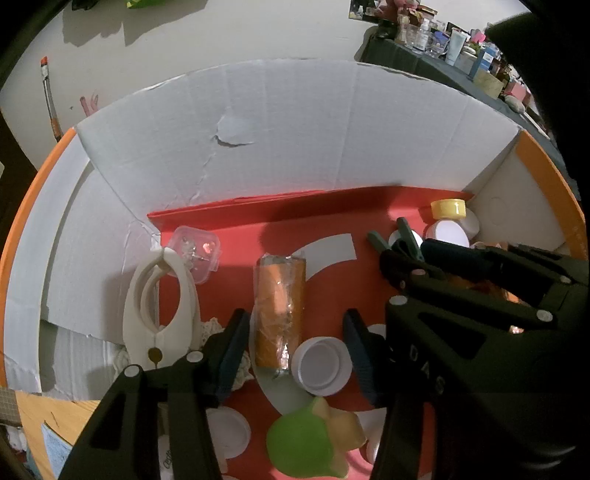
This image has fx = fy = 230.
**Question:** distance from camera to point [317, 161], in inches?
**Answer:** It's about 4.5 inches away.

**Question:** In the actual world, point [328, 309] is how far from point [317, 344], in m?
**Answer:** Around 0.029 metres, point to point.

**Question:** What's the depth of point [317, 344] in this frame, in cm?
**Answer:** The depth is 10.9 centimetres.

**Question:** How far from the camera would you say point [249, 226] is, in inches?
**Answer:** 5.9 inches, roughly.

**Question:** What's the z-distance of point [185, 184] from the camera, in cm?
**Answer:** The depth is 11.0 centimetres.

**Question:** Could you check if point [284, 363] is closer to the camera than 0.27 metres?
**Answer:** yes

